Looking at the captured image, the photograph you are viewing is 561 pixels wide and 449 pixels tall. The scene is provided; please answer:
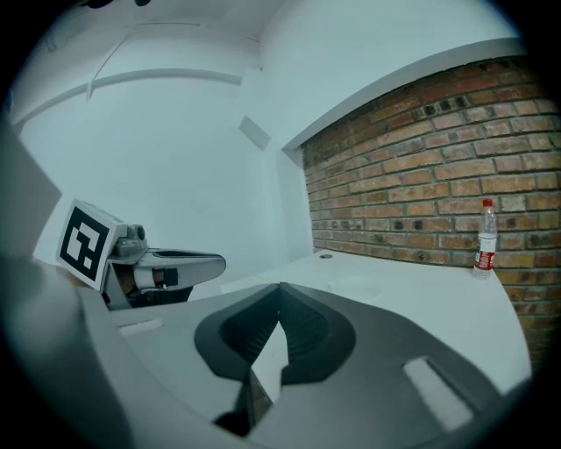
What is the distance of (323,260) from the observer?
608mm

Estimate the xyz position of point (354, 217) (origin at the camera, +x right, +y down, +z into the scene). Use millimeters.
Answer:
(353, -25, 591)

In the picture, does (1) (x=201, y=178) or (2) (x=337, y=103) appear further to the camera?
(1) (x=201, y=178)

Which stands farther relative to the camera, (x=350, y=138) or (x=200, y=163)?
(x=200, y=163)

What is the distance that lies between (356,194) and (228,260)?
0.771 meters

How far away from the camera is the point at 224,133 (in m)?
0.723

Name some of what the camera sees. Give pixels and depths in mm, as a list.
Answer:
- cup [359, 285]: 255 mm

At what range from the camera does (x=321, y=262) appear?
59.5 cm

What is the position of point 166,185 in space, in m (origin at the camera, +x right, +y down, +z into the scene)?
(-0.618, -0.198, 0.572)

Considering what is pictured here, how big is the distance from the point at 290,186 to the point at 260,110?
57.2 cm

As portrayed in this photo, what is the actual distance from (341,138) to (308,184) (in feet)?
1.109

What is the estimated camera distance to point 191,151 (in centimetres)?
63.5

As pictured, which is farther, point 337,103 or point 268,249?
point 268,249

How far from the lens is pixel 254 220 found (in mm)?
807

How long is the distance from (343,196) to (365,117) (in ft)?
1.309

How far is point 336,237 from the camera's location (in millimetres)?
695

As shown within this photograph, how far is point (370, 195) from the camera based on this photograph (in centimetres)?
51.2

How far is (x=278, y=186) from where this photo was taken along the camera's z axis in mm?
766
